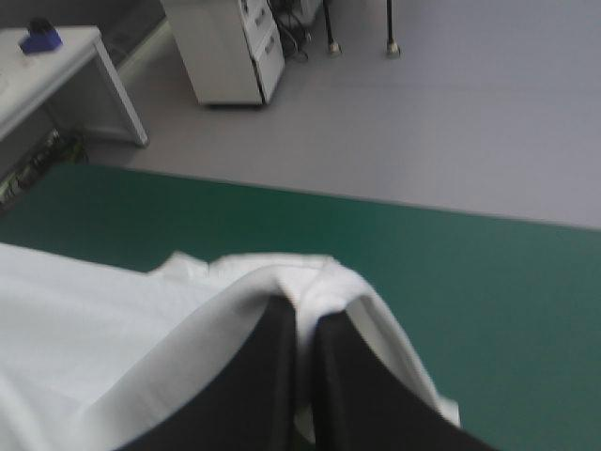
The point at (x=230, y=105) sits 2.54 meters from the camera.
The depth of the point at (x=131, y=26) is 3.09 meters.
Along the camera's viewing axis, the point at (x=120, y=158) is 2.40 meters out.
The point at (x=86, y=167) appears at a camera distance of 1.01 meters.
